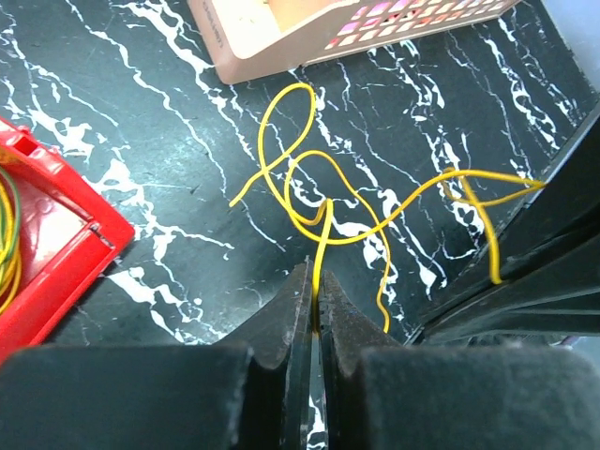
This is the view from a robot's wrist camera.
**Question:** Of the spot at pixel (491,135) and the spot at pixel (88,230), which sits deeper in the scene?
**Answer:** spot at pixel (491,135)

**Question:** What's the depth of the spot at pixel (208,60) in this frame in centimetres? No need to be exact.
**Answer:** 30

**Question:** From this vantage point, how far off is the spot at pixel (448,305) in centimetres? No need to be exact.
**Answer:** 16

**Question:** Is the separation between the spot at pixel (335,63) and the camera under 70cm? Reply YES or NO.
**Answer:** YES

**Question:** Tell me which of the spot at pixel (122,209) and the spot at pixel (539,307) is more distant from the lens.
**Answer:** spot at pixel (122,209)

